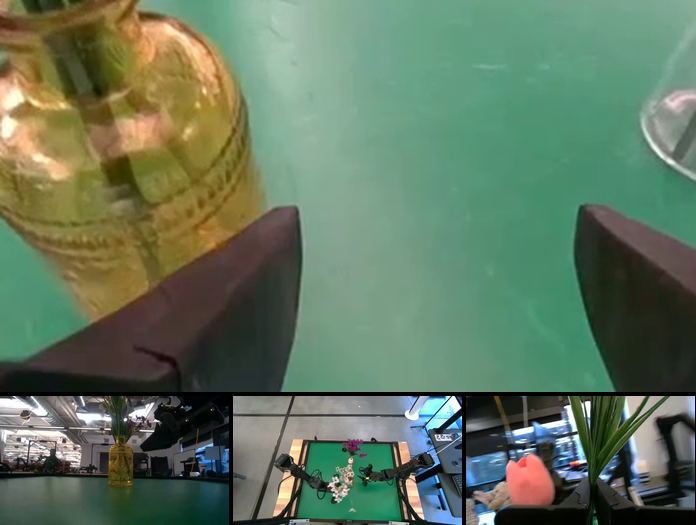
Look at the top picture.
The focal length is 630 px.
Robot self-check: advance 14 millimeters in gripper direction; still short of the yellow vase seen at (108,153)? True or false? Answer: true
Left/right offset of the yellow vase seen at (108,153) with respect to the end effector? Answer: 70 millimeters left
